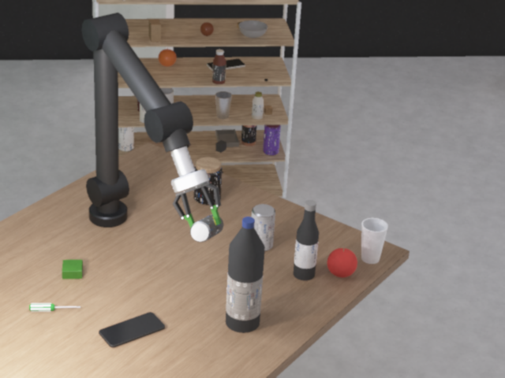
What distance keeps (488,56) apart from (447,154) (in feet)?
4.323

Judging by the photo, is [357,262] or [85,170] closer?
[357,262]

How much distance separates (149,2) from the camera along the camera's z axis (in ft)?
13.644

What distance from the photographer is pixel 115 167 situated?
117.29 inches

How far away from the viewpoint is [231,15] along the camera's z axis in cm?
585.7

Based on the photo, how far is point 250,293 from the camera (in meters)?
2.602

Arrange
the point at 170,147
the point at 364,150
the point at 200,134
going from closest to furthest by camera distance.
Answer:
1. the point at 170,147
2. the point at 200,134
3. the point at 364,150

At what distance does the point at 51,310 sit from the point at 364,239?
87.0cm

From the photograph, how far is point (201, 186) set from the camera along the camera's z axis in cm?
266.1

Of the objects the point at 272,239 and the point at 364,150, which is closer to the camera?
the point at 272,239

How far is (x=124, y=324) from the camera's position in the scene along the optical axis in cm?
265.3

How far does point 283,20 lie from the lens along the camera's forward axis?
179.33 inches

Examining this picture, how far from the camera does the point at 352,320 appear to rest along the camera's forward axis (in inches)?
156.01

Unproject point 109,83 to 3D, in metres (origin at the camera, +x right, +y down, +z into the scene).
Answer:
(-0.384, -0.285, 2.832)

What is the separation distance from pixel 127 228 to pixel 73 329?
479 millimetres

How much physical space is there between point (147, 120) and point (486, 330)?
6.130ft

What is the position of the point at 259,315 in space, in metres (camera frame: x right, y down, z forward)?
(0.019, 0.321, 2.677)

